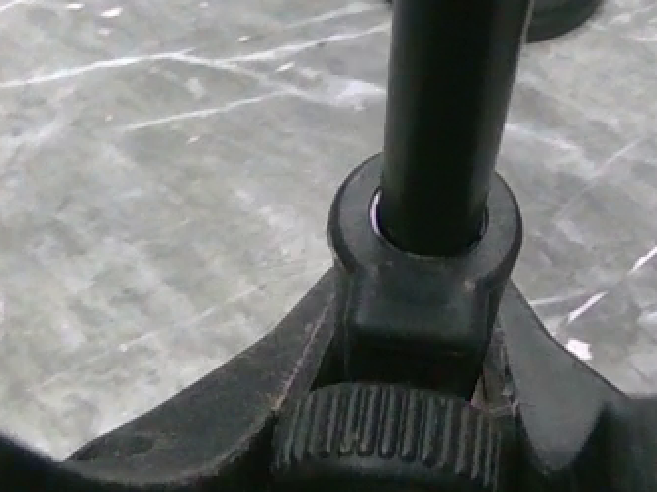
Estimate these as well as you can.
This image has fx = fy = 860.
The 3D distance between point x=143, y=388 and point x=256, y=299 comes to 4.0 centimetres.
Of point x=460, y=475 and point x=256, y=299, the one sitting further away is point x=256, y=299.
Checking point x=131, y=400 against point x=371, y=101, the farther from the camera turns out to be point x=371, y=101.
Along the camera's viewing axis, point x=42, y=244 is 27.1 centimetres out.
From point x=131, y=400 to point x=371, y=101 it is 13.0 centimetres.
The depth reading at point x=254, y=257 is 27.1 centimetres.
